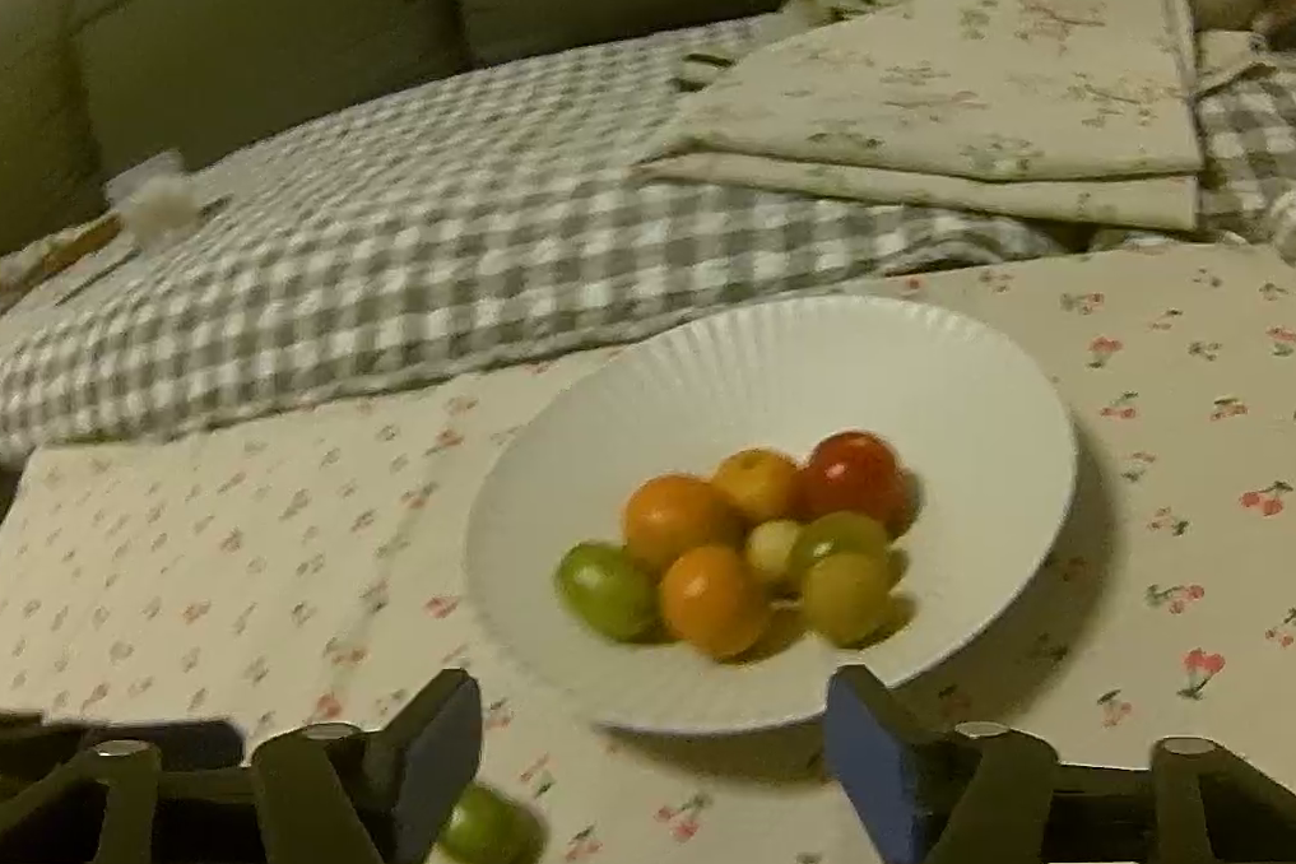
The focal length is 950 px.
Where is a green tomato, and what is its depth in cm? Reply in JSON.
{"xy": [600, 581], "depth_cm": 29.4}
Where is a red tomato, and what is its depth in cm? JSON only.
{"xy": [855, 472], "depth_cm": 30.8}
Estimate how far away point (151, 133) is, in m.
1.066
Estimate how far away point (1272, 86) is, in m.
0.414
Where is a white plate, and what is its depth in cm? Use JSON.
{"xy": [975, 421], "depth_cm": 32.2}
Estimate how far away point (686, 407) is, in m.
0.389
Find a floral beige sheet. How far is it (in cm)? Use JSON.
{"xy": [1252, 576], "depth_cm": 24.9}
